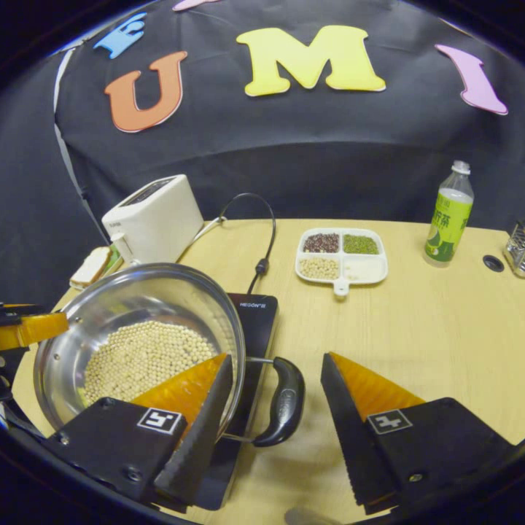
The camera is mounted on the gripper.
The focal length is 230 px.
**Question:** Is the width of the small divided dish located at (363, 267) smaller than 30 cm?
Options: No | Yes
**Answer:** Yes

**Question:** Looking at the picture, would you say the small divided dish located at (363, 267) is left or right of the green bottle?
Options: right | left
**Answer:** left

